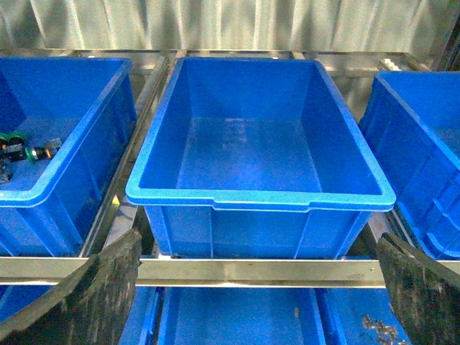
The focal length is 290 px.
Input: I need to line up with the plain-fronted blue crate at (x=259, y=230). How far sideways? Give it in centimetres. A rough figure will do. Say it as you would aloud.
Output: right by four centimetres
Input: How much farther forward along the gripper's pointing direction is the plain-fronted blue crate at (x=259, y=230) than the fingertips? Give it in centimetres. A rough figure will do. Say it as you would aloud.
Output: twenty-six centimetres
